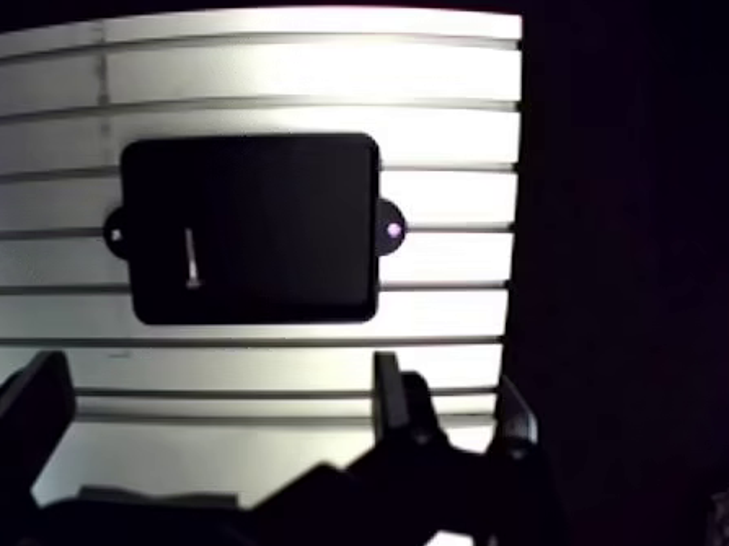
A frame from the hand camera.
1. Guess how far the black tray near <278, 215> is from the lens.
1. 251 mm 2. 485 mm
2.
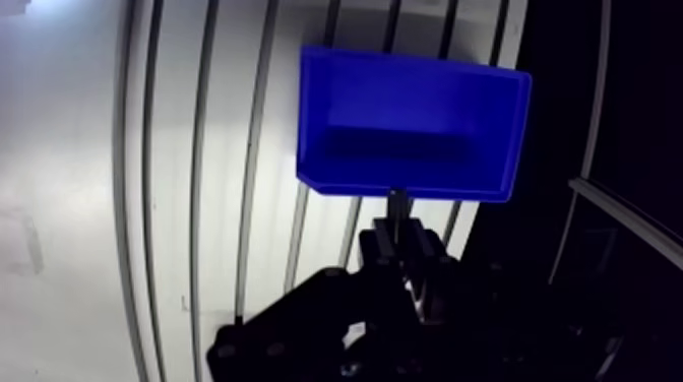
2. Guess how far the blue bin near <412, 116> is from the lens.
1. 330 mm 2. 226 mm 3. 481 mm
1.
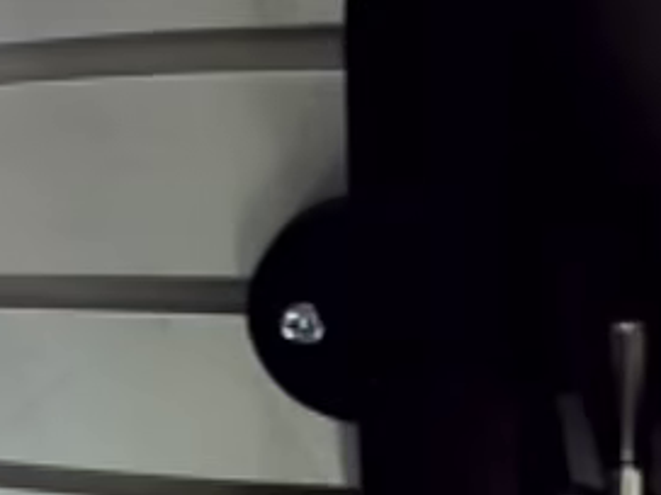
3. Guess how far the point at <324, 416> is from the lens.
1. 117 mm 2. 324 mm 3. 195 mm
3.
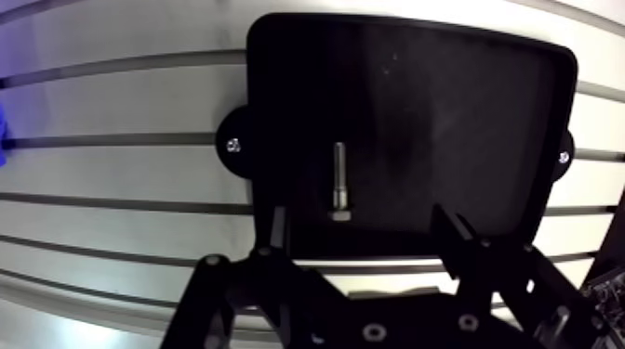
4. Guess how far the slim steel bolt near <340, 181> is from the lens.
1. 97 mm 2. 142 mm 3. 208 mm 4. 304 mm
3.
